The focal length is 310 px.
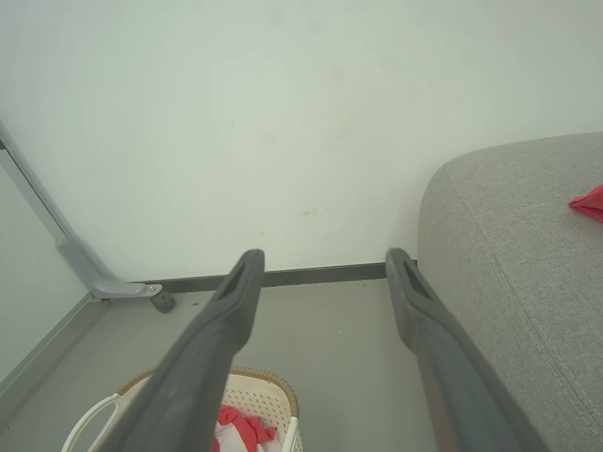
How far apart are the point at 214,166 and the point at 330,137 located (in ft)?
0.806

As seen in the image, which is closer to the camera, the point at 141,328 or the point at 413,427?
the point at 413,427

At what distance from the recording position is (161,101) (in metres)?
0.603

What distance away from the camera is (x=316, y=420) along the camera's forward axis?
0.484 meters

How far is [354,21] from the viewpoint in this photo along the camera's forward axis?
47.6 cm

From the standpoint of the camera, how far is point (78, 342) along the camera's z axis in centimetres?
78.3

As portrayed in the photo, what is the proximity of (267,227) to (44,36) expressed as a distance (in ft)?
1.711

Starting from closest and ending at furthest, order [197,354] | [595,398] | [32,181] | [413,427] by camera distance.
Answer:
1. [197,354]
2. [595,398]
3. [413,427]
4. [32,181]

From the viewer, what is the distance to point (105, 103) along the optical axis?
62.3 cm

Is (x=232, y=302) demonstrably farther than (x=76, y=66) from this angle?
No

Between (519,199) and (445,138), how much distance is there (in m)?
0.257

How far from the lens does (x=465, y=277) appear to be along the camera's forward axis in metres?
0.304

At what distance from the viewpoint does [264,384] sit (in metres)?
0.424

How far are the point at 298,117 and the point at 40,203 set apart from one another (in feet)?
2.096

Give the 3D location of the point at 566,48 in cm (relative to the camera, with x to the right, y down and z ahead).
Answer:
(40.4, -27.7, 42.5)

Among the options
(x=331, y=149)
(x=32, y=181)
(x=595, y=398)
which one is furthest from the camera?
(x=32, y=181)

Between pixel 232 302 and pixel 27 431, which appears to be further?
pixel 27 431

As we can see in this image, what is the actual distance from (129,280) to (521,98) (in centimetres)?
99.2

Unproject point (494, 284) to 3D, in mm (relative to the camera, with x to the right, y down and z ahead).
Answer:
(179, 53, 260)

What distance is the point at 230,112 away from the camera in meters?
0.589

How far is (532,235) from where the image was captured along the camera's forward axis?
264mm

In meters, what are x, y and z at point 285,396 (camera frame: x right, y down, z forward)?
(-0.022, 0.232, 0.400)

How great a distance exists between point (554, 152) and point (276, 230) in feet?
1.726
